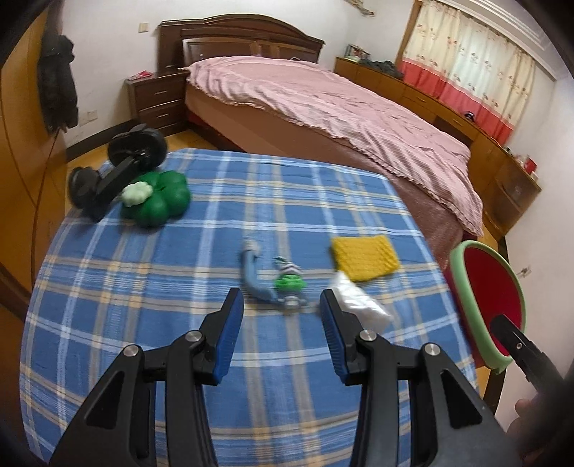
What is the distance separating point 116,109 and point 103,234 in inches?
71.10

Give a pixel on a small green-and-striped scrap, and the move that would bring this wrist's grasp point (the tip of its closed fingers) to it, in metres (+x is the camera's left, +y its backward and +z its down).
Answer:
[289,280], offset (-0.005, -0.070, 0.005)

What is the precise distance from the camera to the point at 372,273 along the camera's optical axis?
0.757ft

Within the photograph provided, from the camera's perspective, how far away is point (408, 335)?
0.20 m

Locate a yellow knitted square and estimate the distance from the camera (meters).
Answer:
[364, 257], 0.240 meters

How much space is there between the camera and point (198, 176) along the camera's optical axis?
0.991 ft

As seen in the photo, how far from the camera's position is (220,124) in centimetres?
117.3

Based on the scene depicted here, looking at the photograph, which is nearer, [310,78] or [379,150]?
[379,150]

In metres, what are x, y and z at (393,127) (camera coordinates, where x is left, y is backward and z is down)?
(-0.573, -0.961, -0.584)

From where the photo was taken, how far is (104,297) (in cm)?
16.2

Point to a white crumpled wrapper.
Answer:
(362, 305)

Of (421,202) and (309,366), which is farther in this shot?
(421,202)

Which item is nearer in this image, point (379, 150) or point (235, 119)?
point (379, 150)

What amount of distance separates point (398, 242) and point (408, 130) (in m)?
1.09

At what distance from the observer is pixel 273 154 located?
100.2 cm

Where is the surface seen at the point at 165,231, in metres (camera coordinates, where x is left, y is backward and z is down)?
(0.138, -0.229, -0.007)

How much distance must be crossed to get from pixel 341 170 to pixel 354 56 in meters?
3.45

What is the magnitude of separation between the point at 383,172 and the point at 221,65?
1448mm

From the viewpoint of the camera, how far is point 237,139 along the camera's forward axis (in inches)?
44.86

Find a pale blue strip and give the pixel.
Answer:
[253, 277]

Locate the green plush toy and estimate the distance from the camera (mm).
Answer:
[158,201], 223 mm

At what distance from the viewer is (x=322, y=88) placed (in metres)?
1.30
